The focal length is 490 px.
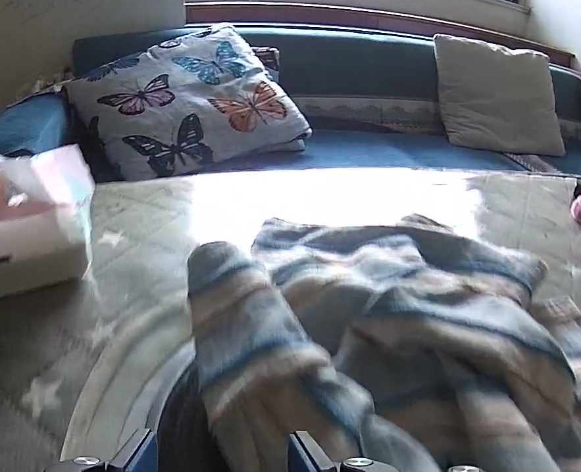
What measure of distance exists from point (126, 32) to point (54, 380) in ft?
5.757

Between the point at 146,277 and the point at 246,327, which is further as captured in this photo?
the point at 146,277

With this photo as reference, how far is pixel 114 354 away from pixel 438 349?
181 mm

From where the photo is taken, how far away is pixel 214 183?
0.490 meters

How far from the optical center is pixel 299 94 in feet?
5.956

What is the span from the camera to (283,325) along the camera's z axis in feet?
0.748

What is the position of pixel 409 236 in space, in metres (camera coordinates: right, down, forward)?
(0.091, -0.001, 0.366)

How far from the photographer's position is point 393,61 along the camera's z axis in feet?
6.066

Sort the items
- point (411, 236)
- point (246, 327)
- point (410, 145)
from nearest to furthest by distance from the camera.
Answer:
1. point (246, 327)
2. point (411, 236)
3. point (410, 145)

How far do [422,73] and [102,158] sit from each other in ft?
4.230

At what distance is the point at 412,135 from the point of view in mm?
1900

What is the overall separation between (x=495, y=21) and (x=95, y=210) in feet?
9.684

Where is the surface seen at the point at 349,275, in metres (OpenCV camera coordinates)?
(0.036, 0.023, 0.294)

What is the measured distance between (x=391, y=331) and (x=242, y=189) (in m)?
0.273

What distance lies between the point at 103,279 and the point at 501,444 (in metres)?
0.279

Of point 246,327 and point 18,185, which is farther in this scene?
point 18,185

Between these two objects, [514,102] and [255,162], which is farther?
[514,102]

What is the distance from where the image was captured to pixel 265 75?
156.4 centimetres

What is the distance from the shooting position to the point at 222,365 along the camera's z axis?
22.0cm

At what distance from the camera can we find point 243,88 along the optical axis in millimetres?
1484

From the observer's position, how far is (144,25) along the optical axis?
5.572 ft

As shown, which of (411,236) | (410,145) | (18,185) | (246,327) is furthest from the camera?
(410,145)

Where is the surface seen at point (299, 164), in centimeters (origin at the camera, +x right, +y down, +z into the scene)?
(3.1, -22.0, 148.0)
